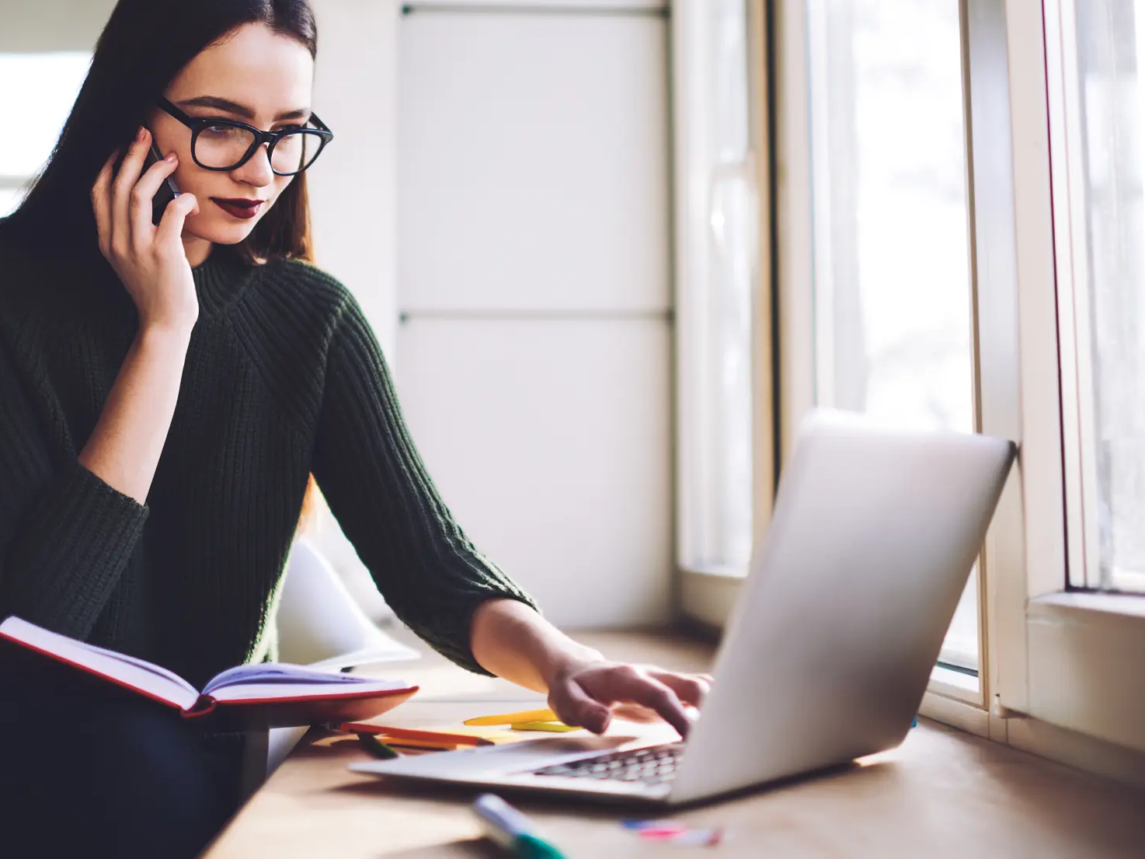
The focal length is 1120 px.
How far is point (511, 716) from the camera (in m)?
0.950
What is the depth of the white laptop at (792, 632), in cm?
65.0
